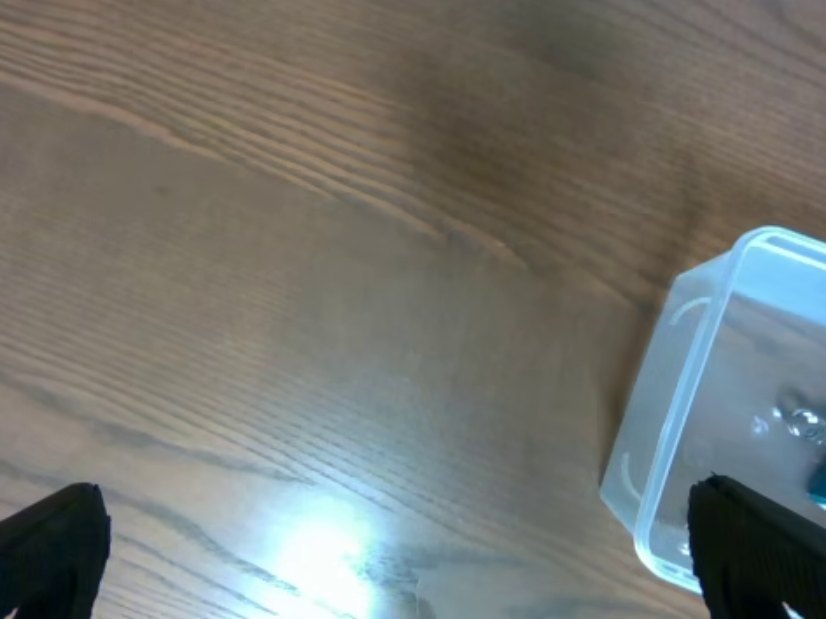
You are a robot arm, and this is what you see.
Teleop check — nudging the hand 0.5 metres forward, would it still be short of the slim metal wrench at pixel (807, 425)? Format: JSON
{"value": false}
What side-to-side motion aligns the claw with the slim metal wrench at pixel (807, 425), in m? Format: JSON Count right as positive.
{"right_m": 0.259}
